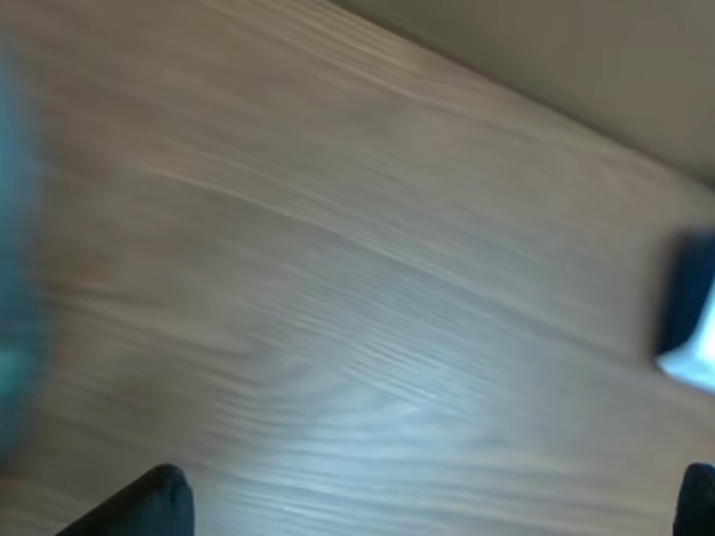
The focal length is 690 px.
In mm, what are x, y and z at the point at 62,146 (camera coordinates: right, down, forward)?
(-189, -79, 458)

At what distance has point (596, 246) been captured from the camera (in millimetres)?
513

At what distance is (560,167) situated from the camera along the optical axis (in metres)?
0.52

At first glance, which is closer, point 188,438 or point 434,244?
point 188,438

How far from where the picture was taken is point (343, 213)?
19.01 inches

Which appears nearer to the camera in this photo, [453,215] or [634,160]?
[453,215]

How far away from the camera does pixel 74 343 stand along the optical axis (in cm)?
43.6

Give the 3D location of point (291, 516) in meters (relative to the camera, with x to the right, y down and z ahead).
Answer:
(-0.041, 0.156, 0.438)

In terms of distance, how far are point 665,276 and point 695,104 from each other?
134 mm

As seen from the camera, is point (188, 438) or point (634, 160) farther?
point (634, 160)

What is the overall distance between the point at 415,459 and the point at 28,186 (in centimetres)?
30.5

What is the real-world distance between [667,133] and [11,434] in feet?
1.64

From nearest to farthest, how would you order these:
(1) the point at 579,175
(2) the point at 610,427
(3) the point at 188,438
(3) the point at 188,438
(2) the point at 610,427
(1) the point at 579,175

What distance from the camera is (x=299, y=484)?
442 mm

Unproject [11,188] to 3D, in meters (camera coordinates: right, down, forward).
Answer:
(-0.214, -0.050, 0.446)

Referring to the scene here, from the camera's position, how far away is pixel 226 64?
0.49m

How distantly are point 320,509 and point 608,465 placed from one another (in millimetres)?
209

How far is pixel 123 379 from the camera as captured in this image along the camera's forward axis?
43.7 cm

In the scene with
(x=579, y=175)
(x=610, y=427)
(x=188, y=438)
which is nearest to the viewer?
(x=188, y=438)

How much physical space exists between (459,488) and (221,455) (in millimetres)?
158

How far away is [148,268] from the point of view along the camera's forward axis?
17.81 inches

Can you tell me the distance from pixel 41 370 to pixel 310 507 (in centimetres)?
18.4

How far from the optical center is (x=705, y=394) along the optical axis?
1.657 ft
